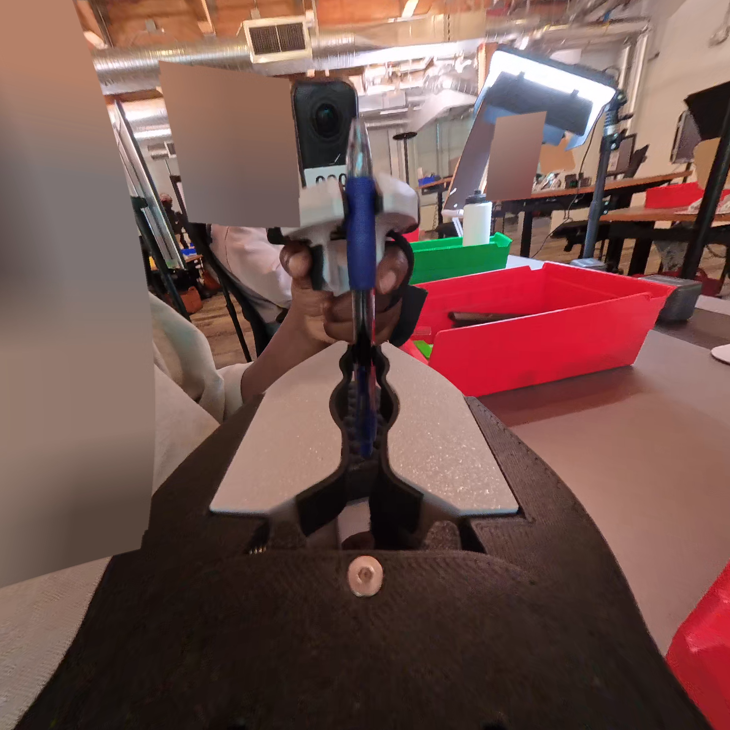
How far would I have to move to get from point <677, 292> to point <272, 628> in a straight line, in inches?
26.0
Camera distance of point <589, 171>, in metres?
3.442
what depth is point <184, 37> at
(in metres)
3.714
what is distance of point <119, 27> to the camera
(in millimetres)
3543
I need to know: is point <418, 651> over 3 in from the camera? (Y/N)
N.
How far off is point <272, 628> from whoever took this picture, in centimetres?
4.4
